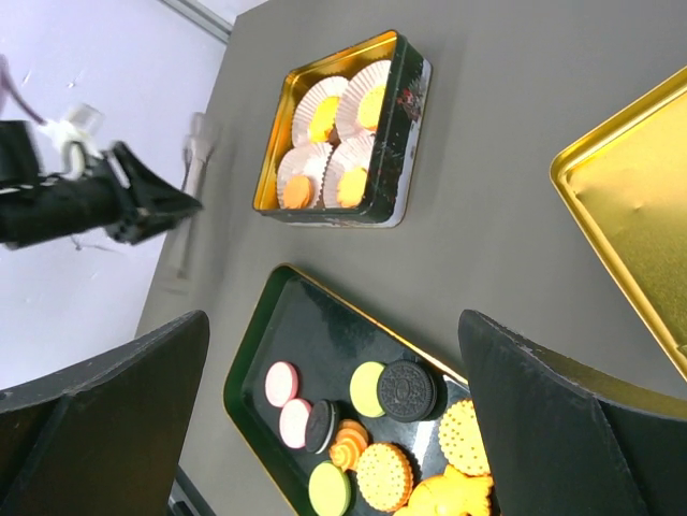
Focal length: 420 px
Question: Does the end effector need a leftward or rightward shift to align with the tray at (618, 177)?
Answer: right

Question: How far is it, along the gripper's heading, from the fingertips to the tray at (618, 177)? (Unit: centimeters)
Answer: 13.1

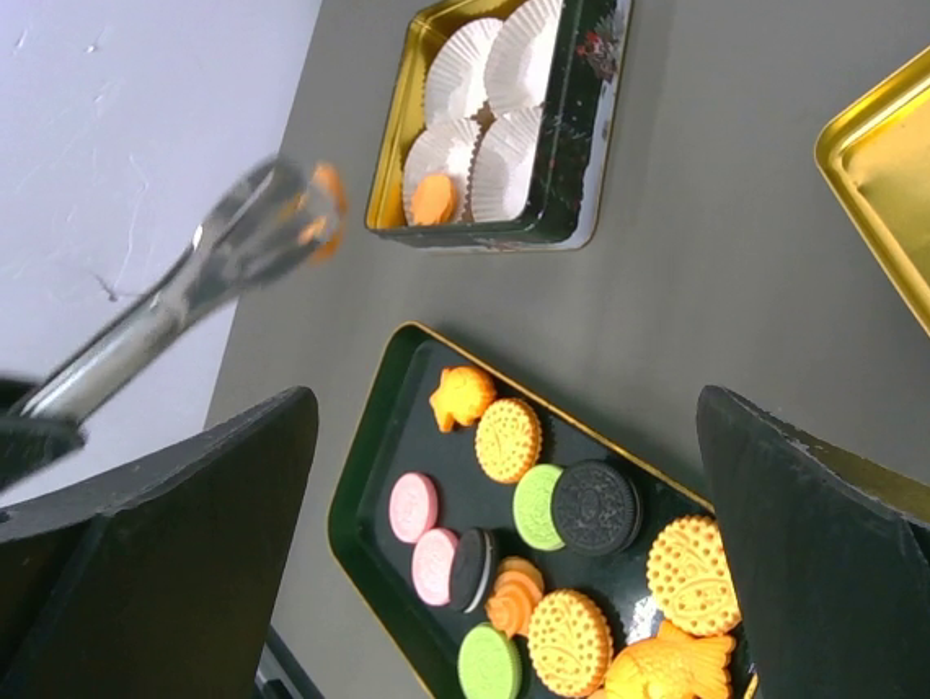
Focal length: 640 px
Question: Does the end effector need a leftward or rightward shift to align with the tray at (397, 438)?
Answer: left

Question: How far is it, along the gripper's heading, from the fingertips to the tray at (397, 438)? (Unit: centimeters)
Answer: 15.0

